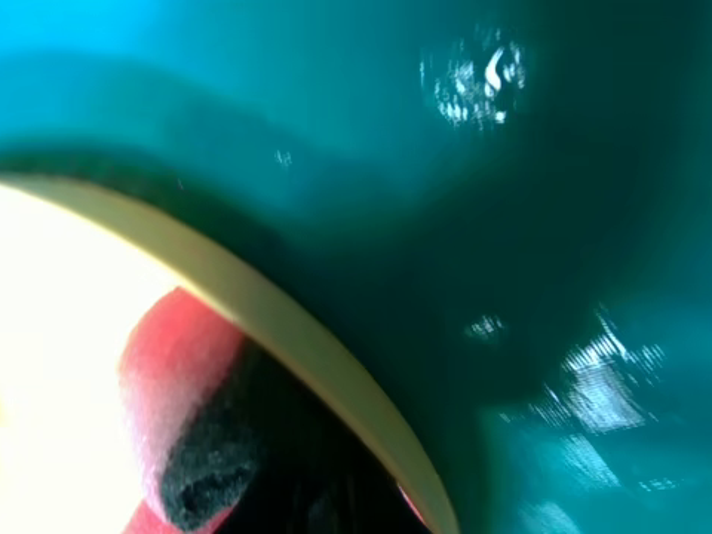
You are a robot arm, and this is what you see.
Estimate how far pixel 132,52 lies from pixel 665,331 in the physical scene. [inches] 4
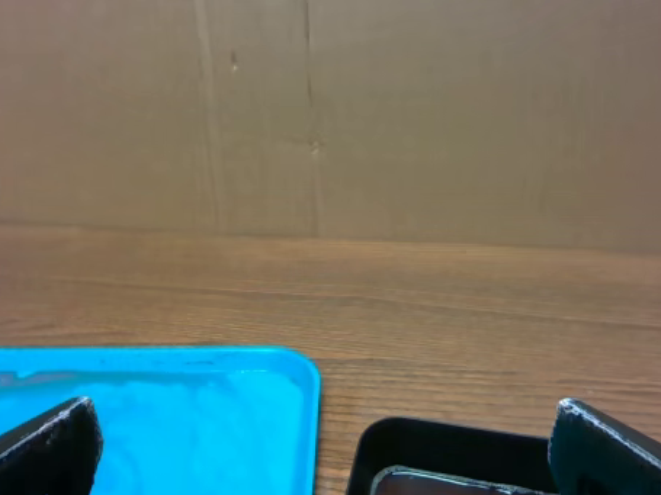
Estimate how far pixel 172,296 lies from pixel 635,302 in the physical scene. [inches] 18
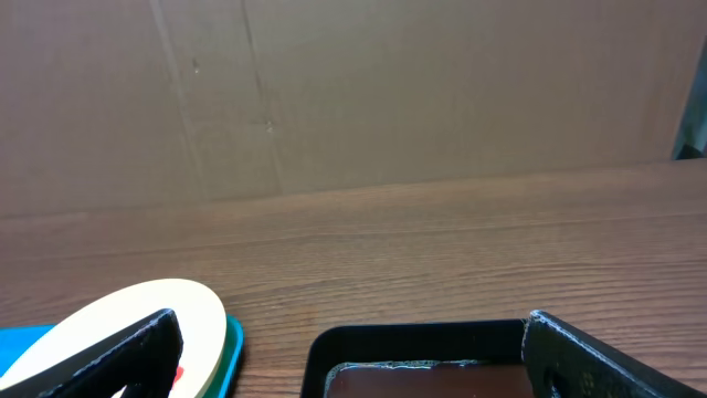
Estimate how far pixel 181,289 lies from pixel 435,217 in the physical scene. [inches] 13
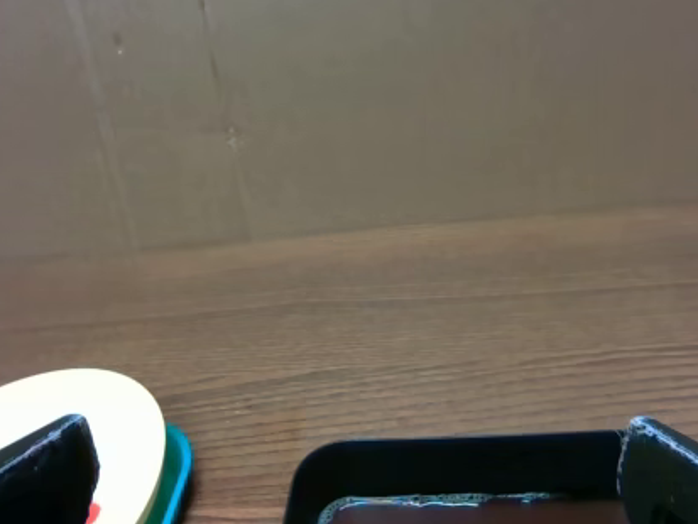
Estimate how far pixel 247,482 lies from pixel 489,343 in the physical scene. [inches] 8
